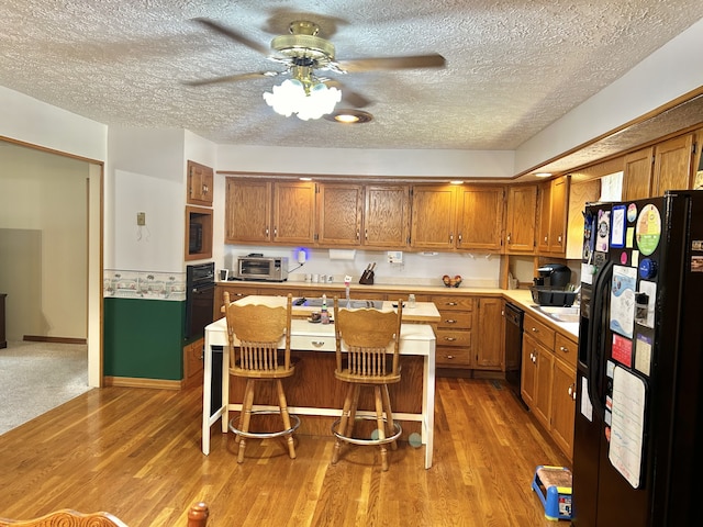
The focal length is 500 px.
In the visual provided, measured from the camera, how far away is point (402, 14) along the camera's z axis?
206 centimetres

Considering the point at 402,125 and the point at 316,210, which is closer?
the point at 402,125

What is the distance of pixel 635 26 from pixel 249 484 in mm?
3047

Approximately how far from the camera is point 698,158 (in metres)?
2.38

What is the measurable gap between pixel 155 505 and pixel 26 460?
1.11m

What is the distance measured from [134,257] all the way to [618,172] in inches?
164

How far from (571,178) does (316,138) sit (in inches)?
94.0

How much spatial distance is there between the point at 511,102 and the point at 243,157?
9.96 feet

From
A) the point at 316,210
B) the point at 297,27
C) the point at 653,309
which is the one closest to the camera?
the point at 653,309

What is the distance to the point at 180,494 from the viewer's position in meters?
2.85

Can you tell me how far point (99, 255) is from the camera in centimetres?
473

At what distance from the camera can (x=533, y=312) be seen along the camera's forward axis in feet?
13.4

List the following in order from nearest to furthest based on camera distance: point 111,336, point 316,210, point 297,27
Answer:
point 297,27 → point 111,336 → point 316,210

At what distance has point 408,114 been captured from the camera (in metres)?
3.79

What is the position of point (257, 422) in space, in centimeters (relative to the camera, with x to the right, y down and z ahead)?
(-70, 119, 374)

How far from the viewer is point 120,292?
186 inches

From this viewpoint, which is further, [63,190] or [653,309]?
[63,190]

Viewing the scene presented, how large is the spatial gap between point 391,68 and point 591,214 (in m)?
1.20

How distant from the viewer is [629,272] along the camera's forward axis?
2.04 m

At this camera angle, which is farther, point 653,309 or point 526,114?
point 526,114

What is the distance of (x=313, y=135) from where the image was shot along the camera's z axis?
15.5 feet

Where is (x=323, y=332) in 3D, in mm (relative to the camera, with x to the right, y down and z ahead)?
(-186, 456, 3328)

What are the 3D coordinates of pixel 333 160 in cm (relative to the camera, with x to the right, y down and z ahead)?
(-19, -110, 538)
